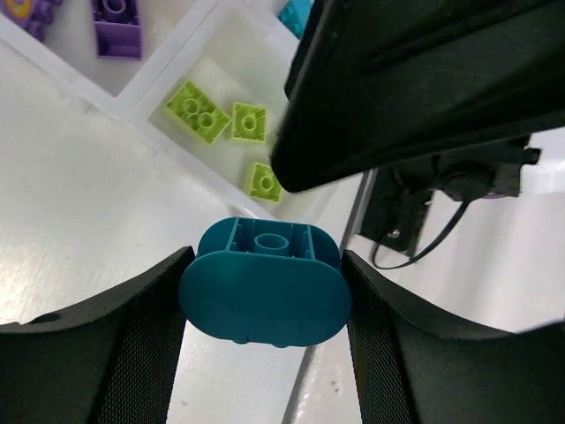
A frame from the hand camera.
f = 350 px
- Which way in the image should the lime green brick seen at (261, 183) be dragged so it ends up nearer the purple lego seen at (116, 17), left or right?
- Left
- If paper is unrolled rightward across the image from beyond both, which of the lime green brick seen at (261, 183) or the purple lego seen at (116, 17) vanishes under it first?
- The purple lego
- Scanning the photo bottom row first and moving up, which gets encountered later, the purple lego seen at (116, 17) or the lime green lego seen at (189, 108)?
- The purple lego
